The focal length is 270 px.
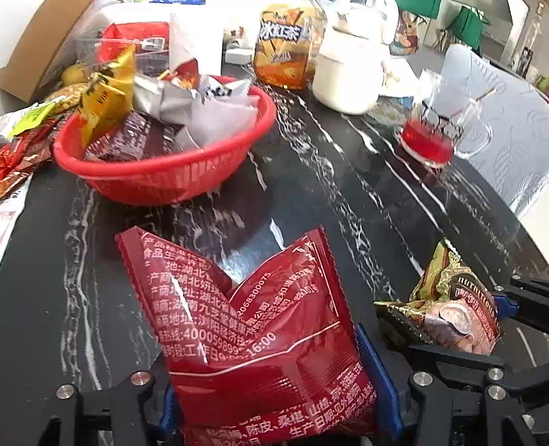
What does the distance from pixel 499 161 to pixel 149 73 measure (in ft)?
2.479

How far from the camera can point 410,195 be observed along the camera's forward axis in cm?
25.0

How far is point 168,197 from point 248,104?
9.4 centimetres

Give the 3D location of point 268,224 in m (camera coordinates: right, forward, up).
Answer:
(-0.005, 0.196, -0.001)

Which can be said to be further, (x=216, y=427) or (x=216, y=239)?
(x=216, y=239)

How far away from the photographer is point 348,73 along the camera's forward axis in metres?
0.309

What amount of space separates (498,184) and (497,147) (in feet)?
0.299

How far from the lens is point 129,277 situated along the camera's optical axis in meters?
0.151

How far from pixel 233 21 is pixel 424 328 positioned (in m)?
0.659

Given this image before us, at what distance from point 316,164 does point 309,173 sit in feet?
0.057

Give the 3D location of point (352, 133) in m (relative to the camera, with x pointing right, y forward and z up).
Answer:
(0.097, 0.323, 0.115)

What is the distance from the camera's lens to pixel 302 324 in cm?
8.2

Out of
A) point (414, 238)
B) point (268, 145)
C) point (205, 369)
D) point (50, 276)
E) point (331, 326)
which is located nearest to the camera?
point (205, 369)

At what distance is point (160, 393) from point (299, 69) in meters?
0.428

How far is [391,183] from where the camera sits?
259 millimetres

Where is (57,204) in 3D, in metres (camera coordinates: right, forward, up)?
(-0.190, 0.184, 0.023)

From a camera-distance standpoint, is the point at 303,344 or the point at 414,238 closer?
the point at 303,344

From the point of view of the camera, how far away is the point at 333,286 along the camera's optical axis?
97mm

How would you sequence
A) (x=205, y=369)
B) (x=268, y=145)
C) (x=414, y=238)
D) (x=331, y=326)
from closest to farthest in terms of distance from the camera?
(x=205, y=369) < (x=331, y=326) < (x=414, y=238) < (x=268, y=145)

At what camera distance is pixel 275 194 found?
219 mm

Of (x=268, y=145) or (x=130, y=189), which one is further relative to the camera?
(x=268, y=145)

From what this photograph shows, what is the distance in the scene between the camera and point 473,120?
0.792 ft

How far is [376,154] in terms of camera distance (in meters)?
0.295
